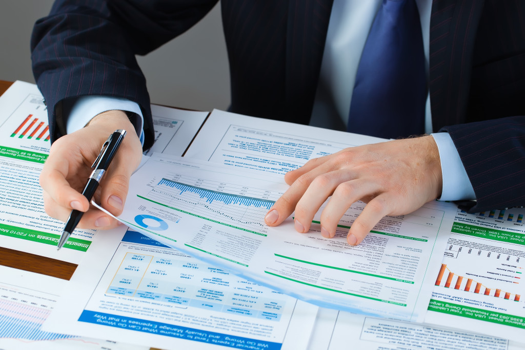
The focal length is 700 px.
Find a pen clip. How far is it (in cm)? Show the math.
Position in the image: (102, 151)
Opposite edges: (92, 168), (112, 134)
Size in the image = sqrt((112 - 92)^2 + (168 - 134)^2) = 39 px
Actual size: about 3.6 cm
Depth = focal length * actual size / size in the image = 700 * 3.6 / 39 = 64.6 cm
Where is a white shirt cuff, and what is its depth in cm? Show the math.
Position in the image: (99, 107)
Opposite edges: (65, 111), (141, 112)
Size in the image = sqrt((141 - 65)^2 + (112 - 111)^2) = 76 px
Actual size: about 7.9 cm
Depth = focal length * actual size / size in the image = 700 * 7.9 / 76 = 72.8 cm
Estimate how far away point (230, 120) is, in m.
0.772
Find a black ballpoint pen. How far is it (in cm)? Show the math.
Position in the image: (93, 179)
Opposite edges: (58, 248), (121, 129)
Size in the image = sqrt((121 - 58)^2 + (248 - 129)^2) = 135 px
Actual size: about 12.0 cm
Depth = focal length * actual size / size in the image = 700 * 12.0 / 135 = 62.2 cm
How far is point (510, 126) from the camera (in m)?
0.667
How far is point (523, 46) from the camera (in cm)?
78.8
